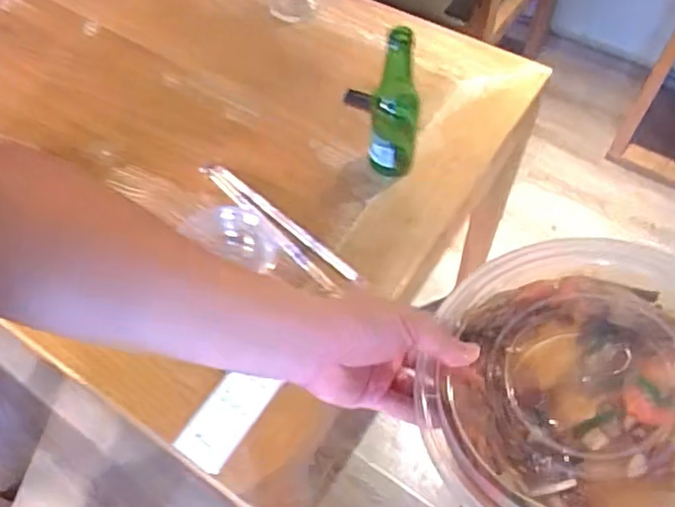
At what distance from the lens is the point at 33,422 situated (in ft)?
4.337

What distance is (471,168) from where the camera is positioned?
0.769 meters

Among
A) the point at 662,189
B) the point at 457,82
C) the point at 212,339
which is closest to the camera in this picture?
the point at 212,339

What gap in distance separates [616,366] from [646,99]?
130.5 cm

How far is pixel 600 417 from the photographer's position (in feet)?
1.464

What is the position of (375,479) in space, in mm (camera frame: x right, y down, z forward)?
(78, 460, 1251)

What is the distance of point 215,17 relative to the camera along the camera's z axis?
920mm

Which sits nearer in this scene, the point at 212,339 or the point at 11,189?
the point at 11,189

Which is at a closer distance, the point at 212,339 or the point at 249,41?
the point at 212,339

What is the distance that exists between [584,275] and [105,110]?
658mm

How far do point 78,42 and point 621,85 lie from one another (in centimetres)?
144.2

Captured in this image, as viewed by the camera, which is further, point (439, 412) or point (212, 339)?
point (439, 412)

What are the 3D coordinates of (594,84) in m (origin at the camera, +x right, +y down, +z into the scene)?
(0.711, -0.470, 1.724)

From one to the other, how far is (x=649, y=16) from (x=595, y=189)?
17.48 inches

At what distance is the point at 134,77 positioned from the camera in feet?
2.814

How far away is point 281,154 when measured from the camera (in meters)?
0.769

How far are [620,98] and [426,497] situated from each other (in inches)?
48.00

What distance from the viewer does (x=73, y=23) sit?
903 mm

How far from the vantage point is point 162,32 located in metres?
0.893

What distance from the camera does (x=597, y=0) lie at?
1.591 metres

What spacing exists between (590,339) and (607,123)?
4.976 feet

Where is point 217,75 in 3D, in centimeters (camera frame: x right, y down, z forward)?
(-16.7, -24.8, 84.9)

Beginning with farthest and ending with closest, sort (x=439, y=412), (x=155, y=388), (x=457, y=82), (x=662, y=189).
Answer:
(x=662, y=189) > (x=457, y=82) > (x=155, y=388) > (x=439, y=412)
